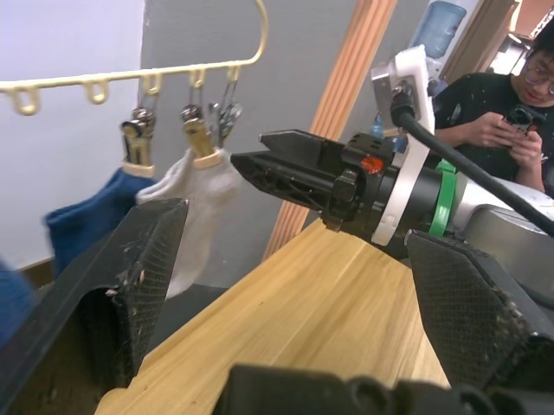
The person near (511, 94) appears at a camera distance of 37.7 inches.
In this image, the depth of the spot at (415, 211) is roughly 7.3 inches.
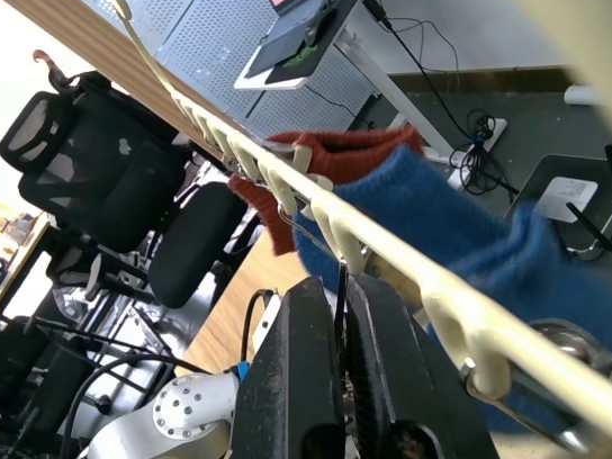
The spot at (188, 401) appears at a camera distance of 14.0 inches.
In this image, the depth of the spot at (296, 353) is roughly 2.7 inches.
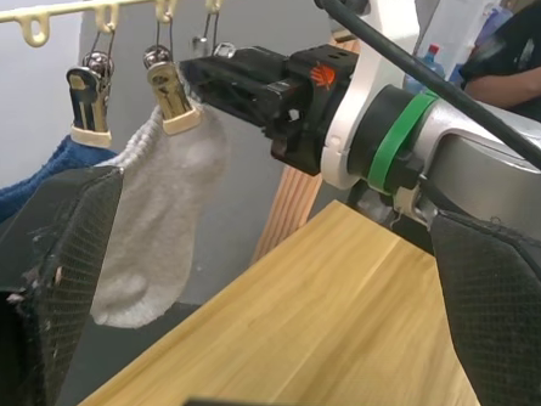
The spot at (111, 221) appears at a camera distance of 3.8 inches.
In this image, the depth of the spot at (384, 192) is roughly 9.0 inches.
